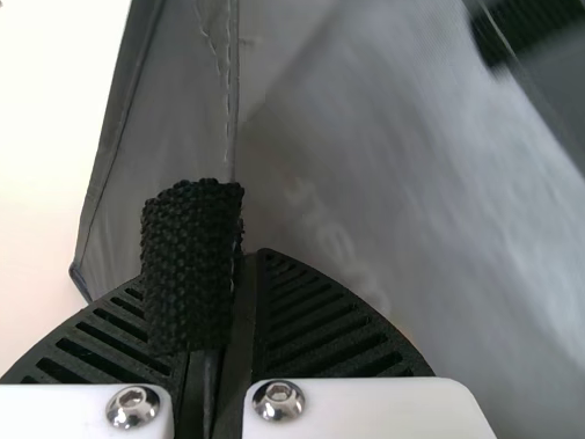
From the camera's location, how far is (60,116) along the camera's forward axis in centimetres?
48.5

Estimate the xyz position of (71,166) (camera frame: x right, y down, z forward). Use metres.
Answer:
(-0.235, -0.057, 0.470)

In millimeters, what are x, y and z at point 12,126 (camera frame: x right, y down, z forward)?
(-293, -97, 458)

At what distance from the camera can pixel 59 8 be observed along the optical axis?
534mm

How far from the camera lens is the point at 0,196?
1.402 feet

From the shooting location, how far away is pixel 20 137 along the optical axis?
0.457 meters

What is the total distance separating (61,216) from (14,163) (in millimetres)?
72

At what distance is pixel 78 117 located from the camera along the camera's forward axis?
19.42 inches

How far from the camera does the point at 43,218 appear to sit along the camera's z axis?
438 mm

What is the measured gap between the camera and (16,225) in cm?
42.4

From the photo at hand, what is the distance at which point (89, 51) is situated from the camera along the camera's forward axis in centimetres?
52.9

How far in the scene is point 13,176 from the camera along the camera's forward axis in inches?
17.32

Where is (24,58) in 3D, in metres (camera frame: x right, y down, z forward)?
(-0.298, -0.180, 0.491)
